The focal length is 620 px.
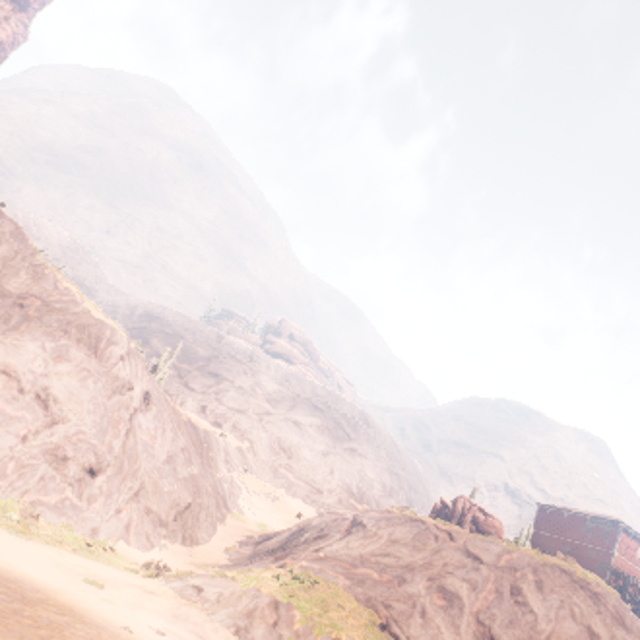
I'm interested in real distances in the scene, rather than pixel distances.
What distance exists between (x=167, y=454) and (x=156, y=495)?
12.7 feet

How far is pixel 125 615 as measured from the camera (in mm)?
19564

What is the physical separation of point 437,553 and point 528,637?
5986mm

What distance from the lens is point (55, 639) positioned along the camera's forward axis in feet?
48.0

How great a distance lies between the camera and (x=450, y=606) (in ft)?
88.1

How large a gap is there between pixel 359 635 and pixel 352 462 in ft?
140

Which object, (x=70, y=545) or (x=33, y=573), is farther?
(x=70, y=545)

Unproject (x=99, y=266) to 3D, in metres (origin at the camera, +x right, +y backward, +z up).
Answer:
(-26.45, -83.89, 6.85)

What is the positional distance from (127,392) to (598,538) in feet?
111

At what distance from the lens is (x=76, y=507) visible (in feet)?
99.1

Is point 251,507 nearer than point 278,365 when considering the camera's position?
Yes

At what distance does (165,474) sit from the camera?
36673 mm

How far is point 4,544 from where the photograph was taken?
21.8 metres

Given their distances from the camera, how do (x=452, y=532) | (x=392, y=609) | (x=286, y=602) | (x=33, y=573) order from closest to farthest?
1. (x=33, y=573)
2. (x=286, y=602)
3. (x=392, y=609)
4. (x=452, y=532)

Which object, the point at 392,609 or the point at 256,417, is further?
the point at 256,417

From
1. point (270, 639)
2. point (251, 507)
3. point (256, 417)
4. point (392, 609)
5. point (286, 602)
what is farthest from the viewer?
point (256, 417)

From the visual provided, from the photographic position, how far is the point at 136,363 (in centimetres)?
3941

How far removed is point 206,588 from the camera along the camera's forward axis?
24735mm

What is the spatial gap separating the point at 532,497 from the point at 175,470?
54.8 metres

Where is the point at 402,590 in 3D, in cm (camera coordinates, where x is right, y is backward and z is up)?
(392, -2790, -1195)

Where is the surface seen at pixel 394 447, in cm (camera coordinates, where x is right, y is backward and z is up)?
(940, -7320, -1489)

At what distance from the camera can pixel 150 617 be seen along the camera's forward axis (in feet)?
68.3

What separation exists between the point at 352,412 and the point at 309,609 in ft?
157
